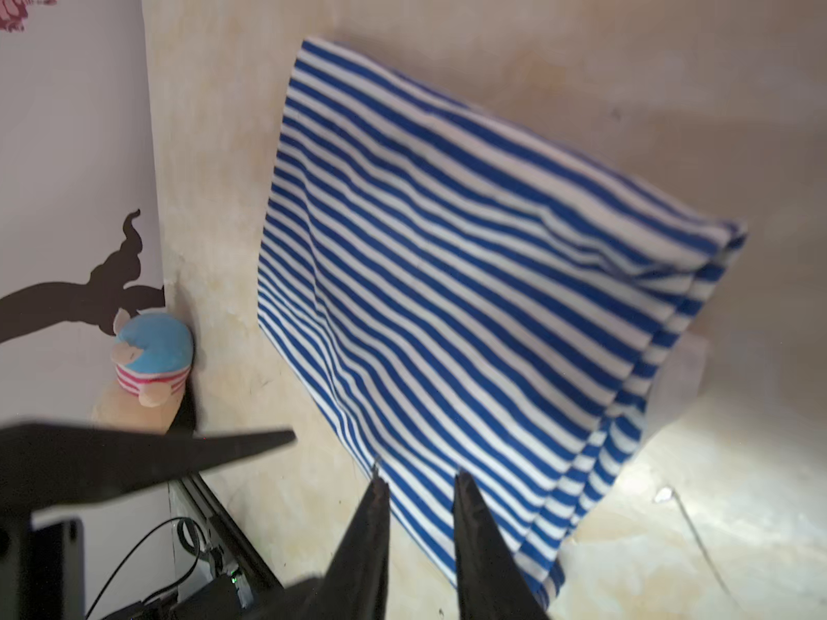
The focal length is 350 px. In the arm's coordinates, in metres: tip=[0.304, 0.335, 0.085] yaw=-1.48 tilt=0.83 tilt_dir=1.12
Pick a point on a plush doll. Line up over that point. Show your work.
Plush doll: at (154, 357)
Where the gripper would land: (513, 424)
Error right in the picture ≈ -0.397 m
Error up in the picture ≈ -0.035 m (measured parallel to the ground, though from here the point appears above the landing spot)
Picture right, in the arm's axes = (cos(yaw), sin(yaw)) = (cos(-1.48), sin(-1.48)) = (0.091, -0.996)
Picture up, in the arm's axes = (-sin(yaw), cos(yaw)) = (0.996, 0.091)
Move = error right × picture right + error up × picture up = -0.397 × (0.091, -0.996) + (-0.035) × (0.996, 0.091) = (-0.071, 0.392) m
New position = tip + move = (0.304, 0.335) + (-0.071, 0.392) = (0.233, 0.727) m
Distance to move = √((-0.071)² + 0.392²) = 0.398 m
Lined up to begin with (within 0.02 m)? 0.398 ≥ 0.02, so no
